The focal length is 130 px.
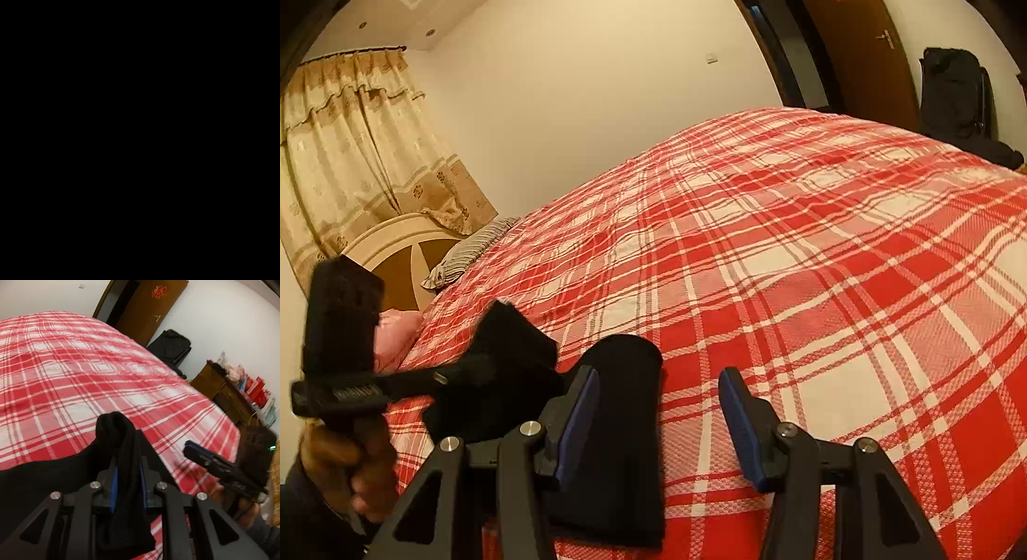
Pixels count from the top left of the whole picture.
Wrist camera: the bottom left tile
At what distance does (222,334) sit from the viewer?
145.6 cm

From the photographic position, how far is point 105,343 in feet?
1.82

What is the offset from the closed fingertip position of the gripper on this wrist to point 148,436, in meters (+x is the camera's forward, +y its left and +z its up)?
(0.144, -0.028, 0.008)

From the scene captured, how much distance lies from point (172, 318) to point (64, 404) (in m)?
2.58

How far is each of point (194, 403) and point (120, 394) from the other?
278 mm

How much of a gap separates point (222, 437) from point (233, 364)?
1874 mm

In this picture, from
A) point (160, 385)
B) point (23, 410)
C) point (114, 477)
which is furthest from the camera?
point (160, 385)

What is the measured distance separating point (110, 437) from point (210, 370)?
1.60 metres

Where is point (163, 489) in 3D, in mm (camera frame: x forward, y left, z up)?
(72, -15, -42)

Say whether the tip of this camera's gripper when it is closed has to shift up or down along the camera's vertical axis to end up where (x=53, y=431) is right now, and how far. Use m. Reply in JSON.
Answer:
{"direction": "up", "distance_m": 0.024}

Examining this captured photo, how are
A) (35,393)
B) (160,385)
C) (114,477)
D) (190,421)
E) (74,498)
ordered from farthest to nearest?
(160,385) → (190,421) → (35,393) → (114,477) → (74,498)

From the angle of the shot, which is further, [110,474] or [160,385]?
[160,385]

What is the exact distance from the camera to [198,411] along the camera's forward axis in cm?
41.6

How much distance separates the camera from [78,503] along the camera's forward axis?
0.06 m

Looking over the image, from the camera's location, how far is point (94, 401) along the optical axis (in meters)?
0.27

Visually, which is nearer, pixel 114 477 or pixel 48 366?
pixel 114 477

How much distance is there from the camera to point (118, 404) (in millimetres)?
298

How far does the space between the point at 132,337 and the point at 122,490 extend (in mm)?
2865

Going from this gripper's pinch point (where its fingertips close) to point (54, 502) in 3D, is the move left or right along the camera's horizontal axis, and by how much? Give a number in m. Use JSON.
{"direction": "left", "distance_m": 0.036}

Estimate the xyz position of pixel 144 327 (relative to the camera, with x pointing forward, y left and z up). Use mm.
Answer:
(2126, -118, 1823)

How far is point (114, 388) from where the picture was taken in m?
0.34

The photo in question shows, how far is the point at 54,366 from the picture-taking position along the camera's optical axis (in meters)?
0.28

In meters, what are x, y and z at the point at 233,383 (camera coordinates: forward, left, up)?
(1.190, -1.079, 0.431)

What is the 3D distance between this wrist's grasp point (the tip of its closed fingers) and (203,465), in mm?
107

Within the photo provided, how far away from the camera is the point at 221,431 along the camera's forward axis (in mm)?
378

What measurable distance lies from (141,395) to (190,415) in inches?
6.37

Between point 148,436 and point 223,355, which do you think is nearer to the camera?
point 148,436
